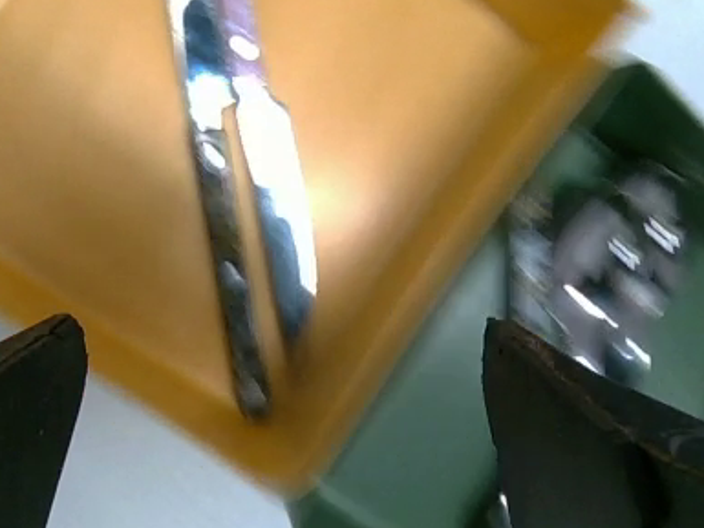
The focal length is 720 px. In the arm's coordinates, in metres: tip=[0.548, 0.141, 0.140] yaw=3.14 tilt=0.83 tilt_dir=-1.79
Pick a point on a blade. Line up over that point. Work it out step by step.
Blade: pixel (196, 35)
Spot straight below the gripper: (219, 271)
Error right in the image ~ -0.008 m
Error up in the image ~ 0.087 m
Image right, in the arm's axes = (cos(yaw), sin(yaw)) = (cos(3.14), sin(3.14)) = (-1.000, 0.002)
Image up, in the arm's axes = (-sin(yaw), cos(yaw)) = (-0.002, -1.000)
Move = error right * image right + error up * image up = -0.008 * (-1.000, 0.002) + 0.087 * (-0.002, -1.000) = (0.008, -0.087) m
Target = tip + move = (0.548, 0.141) + (0.008, -0.087) = (0.556, 0.054) m
Length of the move = sqrt(0.008**2 + (-0.087)**2) = 0.087 m
Lined up before moving (within 0.02 m)? 0.087 >= 0.02, so no
